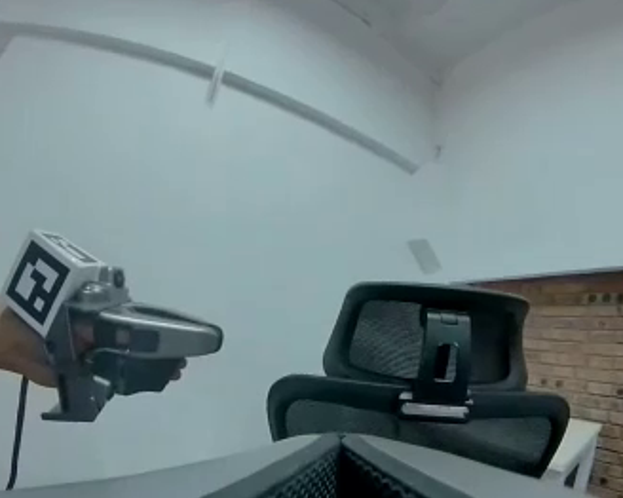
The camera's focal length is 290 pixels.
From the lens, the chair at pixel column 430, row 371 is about 334 mm away.
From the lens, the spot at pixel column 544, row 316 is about 1147 mm away.
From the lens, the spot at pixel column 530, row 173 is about 1294 mm away.
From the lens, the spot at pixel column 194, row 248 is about 1164 mm away.
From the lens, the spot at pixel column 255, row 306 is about 1221 mm away.
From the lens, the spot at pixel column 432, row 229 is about 1723 mm away.
